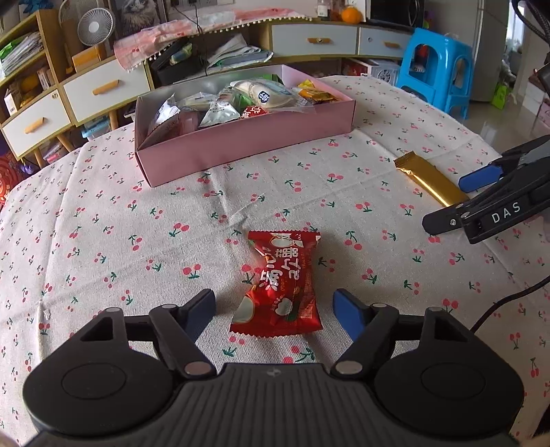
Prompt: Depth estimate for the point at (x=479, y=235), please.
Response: About 4.7 inches

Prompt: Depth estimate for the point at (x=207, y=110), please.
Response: About 11.0 inches

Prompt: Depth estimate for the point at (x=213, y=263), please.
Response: About 7.0 inches

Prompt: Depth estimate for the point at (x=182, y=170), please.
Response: About 9.3 inches

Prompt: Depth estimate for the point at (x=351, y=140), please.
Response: About 11.0 inches

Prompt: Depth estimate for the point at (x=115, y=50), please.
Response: About 26.2 inches

